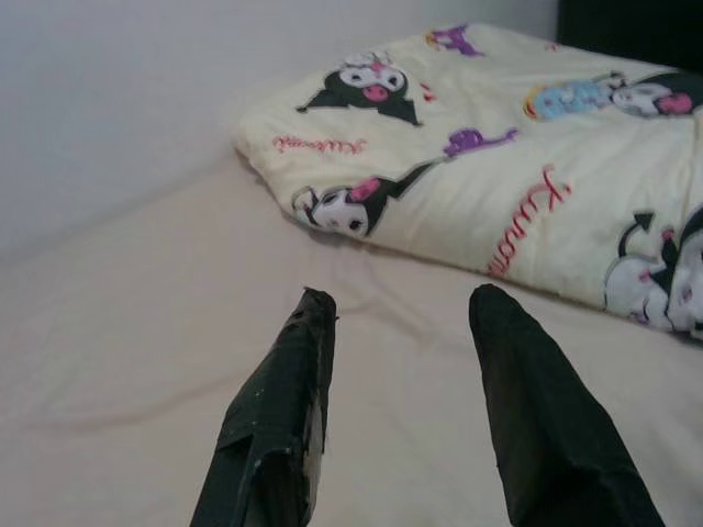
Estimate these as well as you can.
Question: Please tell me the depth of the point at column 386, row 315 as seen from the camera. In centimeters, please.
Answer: 50.3

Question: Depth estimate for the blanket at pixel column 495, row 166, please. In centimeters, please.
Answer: 49.2

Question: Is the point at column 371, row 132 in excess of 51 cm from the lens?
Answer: Yes

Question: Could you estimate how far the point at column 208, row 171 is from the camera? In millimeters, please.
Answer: 858

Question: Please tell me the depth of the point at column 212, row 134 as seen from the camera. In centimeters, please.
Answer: 84.8

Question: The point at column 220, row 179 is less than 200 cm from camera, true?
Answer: Yes

